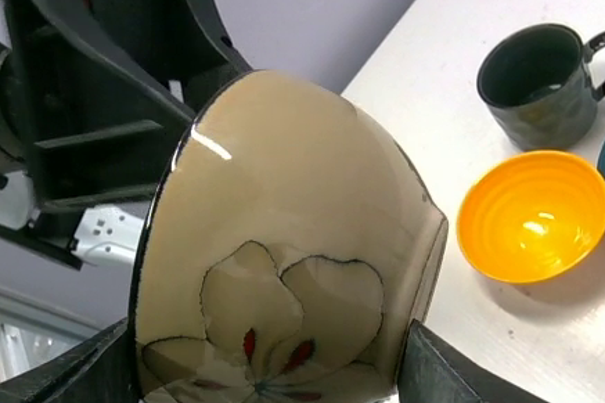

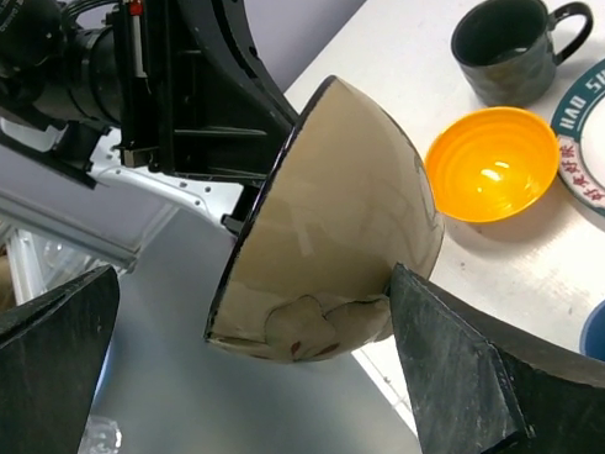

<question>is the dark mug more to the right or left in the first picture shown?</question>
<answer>right</answer>
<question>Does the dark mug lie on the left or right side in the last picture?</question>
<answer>right</answer>
